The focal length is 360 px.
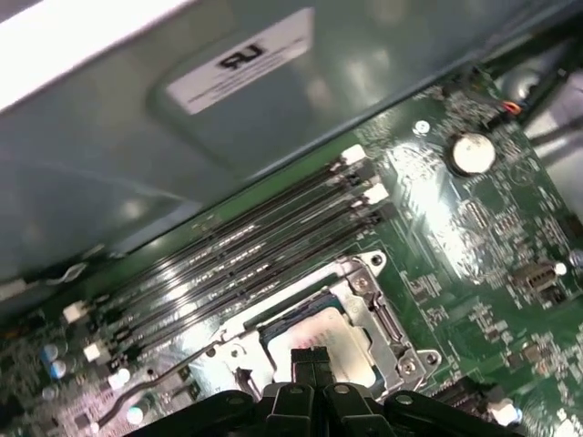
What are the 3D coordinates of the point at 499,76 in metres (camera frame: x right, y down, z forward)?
(0.115, -0.080, 0.196)

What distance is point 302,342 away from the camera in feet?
0.572

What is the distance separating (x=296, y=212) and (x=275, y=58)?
0.107m

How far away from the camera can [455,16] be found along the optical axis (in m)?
0.111

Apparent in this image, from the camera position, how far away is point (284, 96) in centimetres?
9.8

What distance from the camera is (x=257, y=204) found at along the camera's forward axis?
0.179 meters

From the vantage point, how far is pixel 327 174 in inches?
6.94

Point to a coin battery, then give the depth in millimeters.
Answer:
[473,152], 173 millimeters

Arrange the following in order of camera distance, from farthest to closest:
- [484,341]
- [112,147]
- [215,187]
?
[484,341] → [215,187] → [112,147]

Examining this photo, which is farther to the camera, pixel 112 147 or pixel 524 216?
pixel 524 216

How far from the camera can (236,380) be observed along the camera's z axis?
176mm

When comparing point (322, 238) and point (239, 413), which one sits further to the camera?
point (322, 238)

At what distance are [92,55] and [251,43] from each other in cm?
2.7

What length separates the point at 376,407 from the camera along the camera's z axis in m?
0.098

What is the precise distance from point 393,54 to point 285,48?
0.056 metres

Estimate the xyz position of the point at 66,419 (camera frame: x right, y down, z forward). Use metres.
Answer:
(-0.113, 0.100, 0.180)

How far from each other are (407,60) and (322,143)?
58 millimetres

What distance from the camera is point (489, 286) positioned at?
0.583ft
